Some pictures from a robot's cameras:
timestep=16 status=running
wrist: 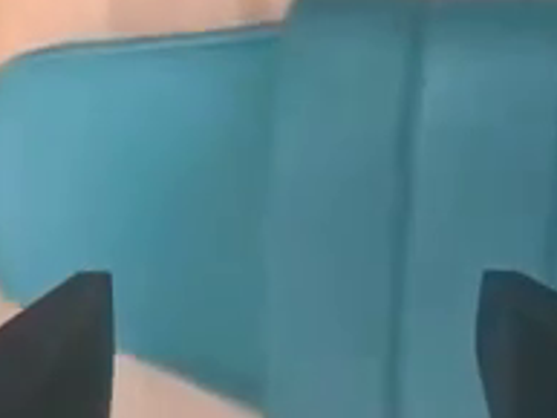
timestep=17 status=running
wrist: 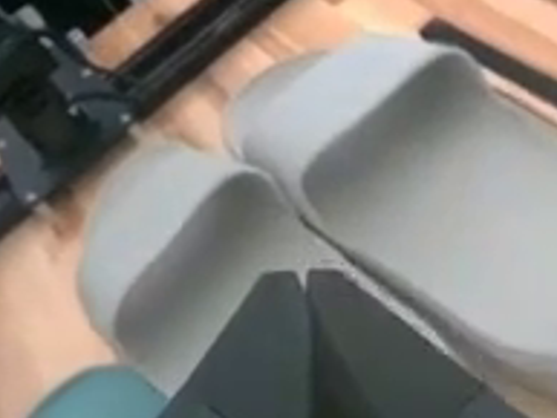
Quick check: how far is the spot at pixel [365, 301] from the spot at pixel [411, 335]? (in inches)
My estimate is 0.4 inches.
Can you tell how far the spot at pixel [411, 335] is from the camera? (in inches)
Around 3.5 inches.
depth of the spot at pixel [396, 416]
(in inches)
2.9 inches or so.
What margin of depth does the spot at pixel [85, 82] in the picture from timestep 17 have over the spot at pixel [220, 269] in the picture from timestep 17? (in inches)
My estimate is 18.1 inches.
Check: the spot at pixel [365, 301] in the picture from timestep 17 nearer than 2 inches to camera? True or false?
false
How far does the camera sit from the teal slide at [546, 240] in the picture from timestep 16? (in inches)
The depth is 5.9 inches.
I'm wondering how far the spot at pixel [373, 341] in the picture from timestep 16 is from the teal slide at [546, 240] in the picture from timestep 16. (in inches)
It comes to 1.3 inches.
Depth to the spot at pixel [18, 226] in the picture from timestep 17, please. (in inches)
About 32.7 inches from the camera.
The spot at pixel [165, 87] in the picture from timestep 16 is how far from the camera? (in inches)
Approximately 9.1 inches.
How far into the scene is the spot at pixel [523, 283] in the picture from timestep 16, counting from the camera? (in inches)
The camera is 4.1 inches from the spot at pixel [523, 283] in the picture from timestep 16.
